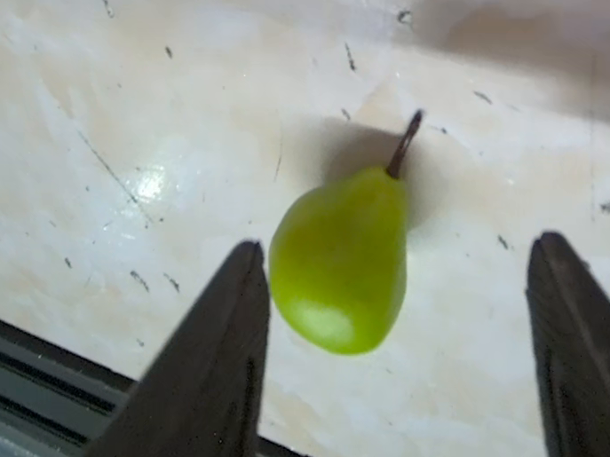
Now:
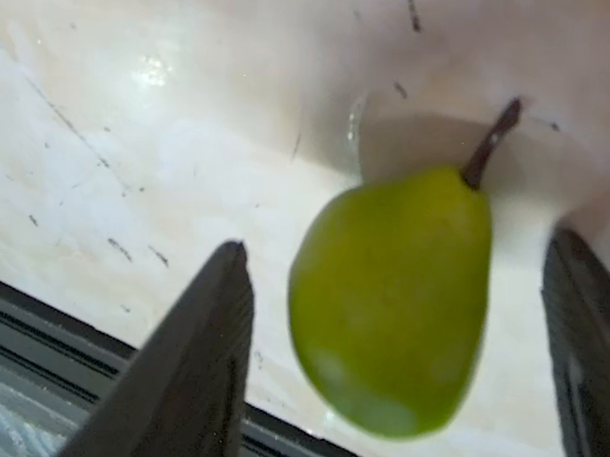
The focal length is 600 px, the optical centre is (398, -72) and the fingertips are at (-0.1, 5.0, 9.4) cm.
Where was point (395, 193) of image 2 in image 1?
[341, 184]
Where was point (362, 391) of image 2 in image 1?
[325, 315]
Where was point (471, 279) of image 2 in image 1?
[389, 235]
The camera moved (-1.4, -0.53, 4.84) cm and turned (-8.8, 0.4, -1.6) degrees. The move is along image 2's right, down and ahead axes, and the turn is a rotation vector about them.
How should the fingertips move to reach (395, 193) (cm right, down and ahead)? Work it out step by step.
In image 1: (341, 184)
Lens distortion: small
Corrected for the turn = (341, 184) rotated by (8.8, -0.4, 1.6) degrees = (334, 80)
Shift in y = 80 − 193 = -113 px
Pixels from centre = 80 − (-72) = 152 px
Depth = (focal length × move down − pixels from centre × move ahead) / shift = (600 × (-0.53) − 152 × 4.84) / (-113) = (-318 − 735.68) / (-113) = -1053.68 / (-113) = 9.3 cm
Right of the camera ≈ 0.0 cm
Down from the camera ≈ 3.9 cm
From the fingertips = (right, down, depth) − fingertips = (0.0, 3.9, 9.3) − (-0.1, 5.0, 9.4) = (0.1, -1.1, -0.1) cm
Would the fingertips close on that exact spot? maybe
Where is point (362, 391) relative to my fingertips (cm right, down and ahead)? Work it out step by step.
In image 1: (325, 315)
Lens distortion: small
Corrected for the turn = (325, 315) rotated by (8.8, -0.4, 1.6) degrees = (318, 194)
Shift in y = 194 − 391 = -197 px
Pixels from centre = 194 − (-72) = 266 px
Depth = (focal length × move down − pixels from centre × move ahead) / shift = (600 × (-0.53) − 266 × 4.84) / (-197) = (-318 − 1287.44) / (-197) = -1605.44 / (-197) = 8.1 cm
Right of the camera ≈ -0.5 cm
Down from the camera ≈ 5.8 cm
From the fingertips = (right, down, depth) − fingertips = (-0.5, 5.8, 8.1) − (-0.1, 5.0, 9.4) = (-0.4, 0.8, -1.3) cm
Would the fingertips close on that exact spot? yes
